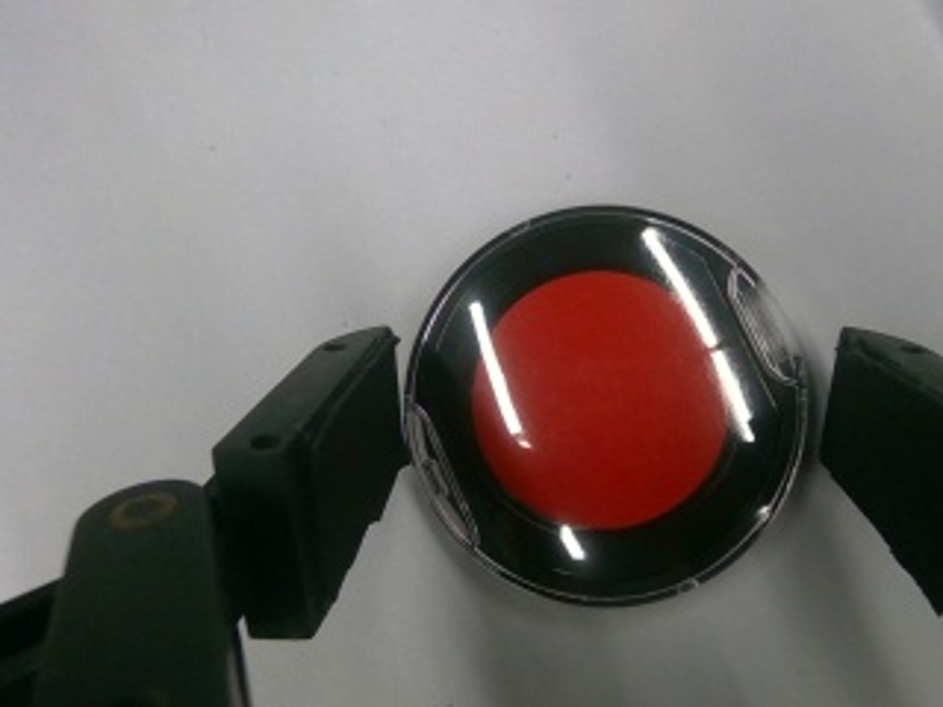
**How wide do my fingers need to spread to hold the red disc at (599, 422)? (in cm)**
Maybe 3.8 centimetres.

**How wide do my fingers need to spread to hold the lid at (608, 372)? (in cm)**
Maybe 6.0 centimetres.

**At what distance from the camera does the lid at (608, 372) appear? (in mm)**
Its depth is about 99 millimetres.

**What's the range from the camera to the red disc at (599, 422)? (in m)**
About 0.099 metres from the camera.

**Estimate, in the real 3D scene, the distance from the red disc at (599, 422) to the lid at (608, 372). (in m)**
Close to 0.008 metres.

